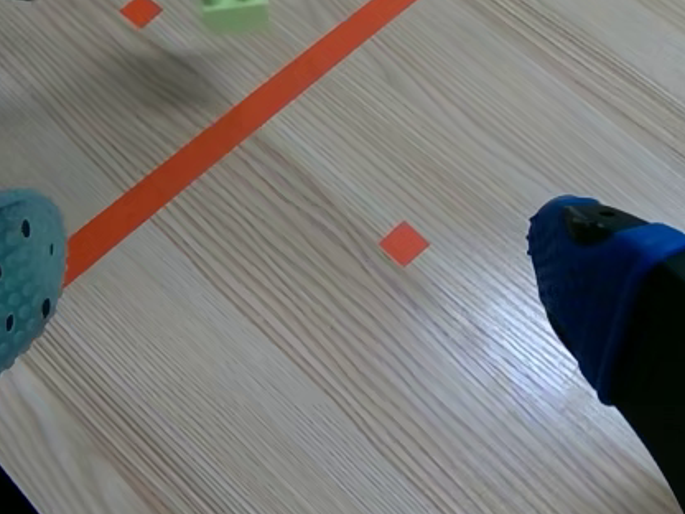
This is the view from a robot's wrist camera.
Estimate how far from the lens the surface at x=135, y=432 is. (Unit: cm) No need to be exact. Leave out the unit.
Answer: 30
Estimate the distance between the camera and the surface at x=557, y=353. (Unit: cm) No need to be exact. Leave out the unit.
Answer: 33
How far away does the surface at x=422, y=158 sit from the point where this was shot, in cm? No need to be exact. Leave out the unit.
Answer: 36
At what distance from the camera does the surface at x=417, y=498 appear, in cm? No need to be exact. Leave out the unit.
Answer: 30
